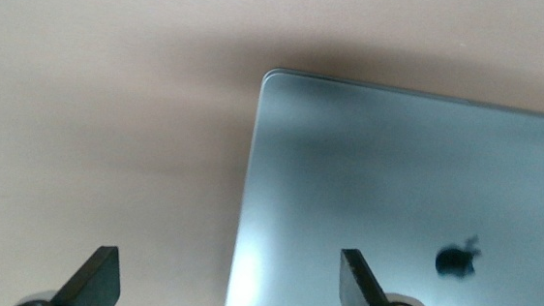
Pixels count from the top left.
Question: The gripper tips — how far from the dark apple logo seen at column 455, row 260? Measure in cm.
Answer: It measures 18.0 cm.

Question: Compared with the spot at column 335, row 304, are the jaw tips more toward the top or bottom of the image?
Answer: The jaw tips are nearer the top of the image than the spot at column 335, row 304.

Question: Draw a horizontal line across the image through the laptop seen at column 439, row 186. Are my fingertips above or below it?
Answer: The fingertips appear below the laptop seen at column 439, row 186 in the image.

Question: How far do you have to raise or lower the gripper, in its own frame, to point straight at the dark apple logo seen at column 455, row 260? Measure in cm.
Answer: The up/down move of the end effector in its own frame that lines it up with the dark apple logo seen at column 455, row 260 is 4.7 cm down.

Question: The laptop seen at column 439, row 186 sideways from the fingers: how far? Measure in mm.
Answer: Roughly 129 mm to the right for the laptop seen at column 439, row 186.

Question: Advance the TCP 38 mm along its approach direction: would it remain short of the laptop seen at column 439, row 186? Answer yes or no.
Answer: Yes

